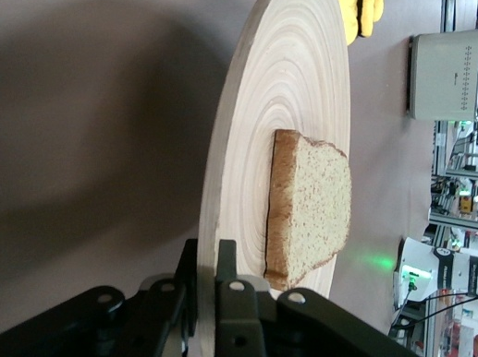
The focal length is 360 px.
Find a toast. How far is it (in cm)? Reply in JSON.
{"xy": [312, 209], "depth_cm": 28.3}
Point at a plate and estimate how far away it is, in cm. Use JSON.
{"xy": [294, 80], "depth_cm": 26.3}
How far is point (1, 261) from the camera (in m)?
0.183
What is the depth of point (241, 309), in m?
0.104
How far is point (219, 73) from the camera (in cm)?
31.9
